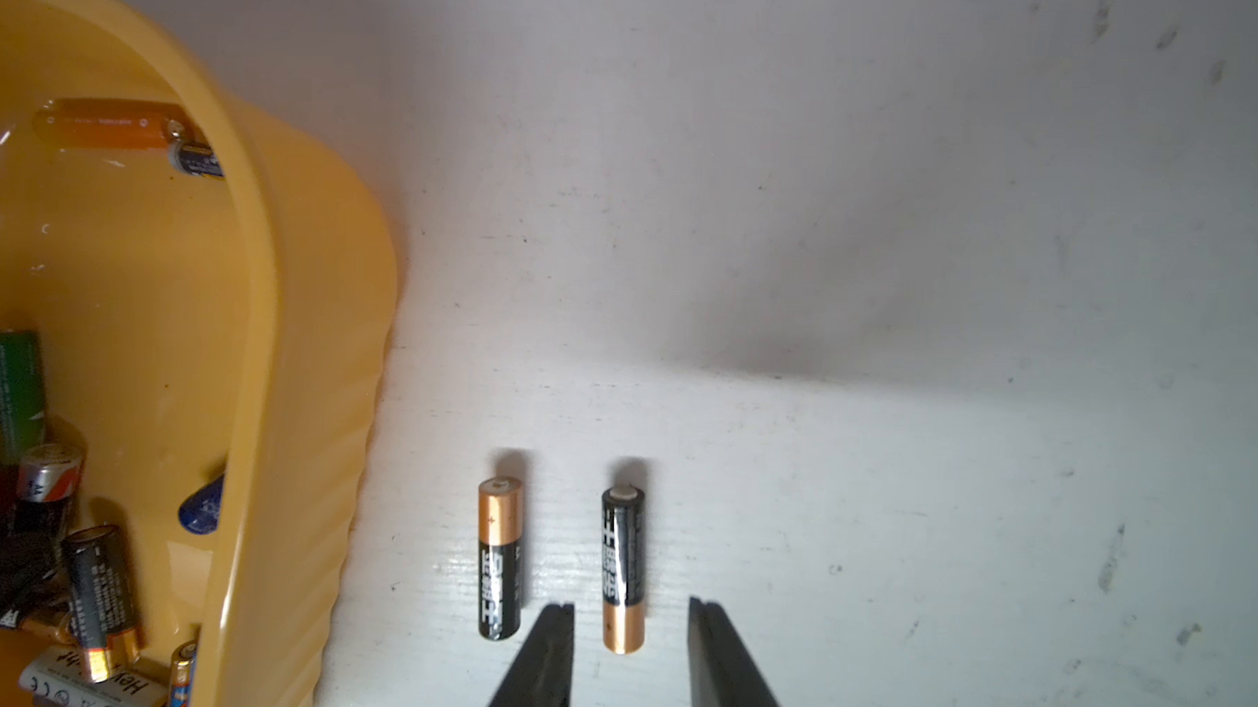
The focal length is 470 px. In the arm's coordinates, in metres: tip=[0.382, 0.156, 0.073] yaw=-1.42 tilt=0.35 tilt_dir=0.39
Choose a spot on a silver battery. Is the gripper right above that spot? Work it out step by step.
Silver battery: at (91, 692)
Going straight down, the gripper lands at: (639, 517)
Offset right in the image ≈ -0.192 m
Offset up in the image ≈ -0.068 m
Image right, in the arm's axes = (cos(yaw), sin(yaw)) = (cos(-1.42), sin(-1.42)) = (0.150, -0.989)
Image up, in the arm's axes = (-sin(yaw), cos(yaw)) = (0.989, 0.150)
Move = offset right * image right + offset up * image up = -0.192 * (0.150, -0.989) + (-0.068) * (0.989, 0.150) = (-0.096, 0.180) m
Target = tip + move = (0.382, 0.156) + (-0.096, 0.180) = (0.286, 0.336) m
Length of the move = sqrt((-0.096)^2 + 0.180^2) = 0.204 m
Lined up (within 0.02 m)? 0.204 >= 0.02, so no
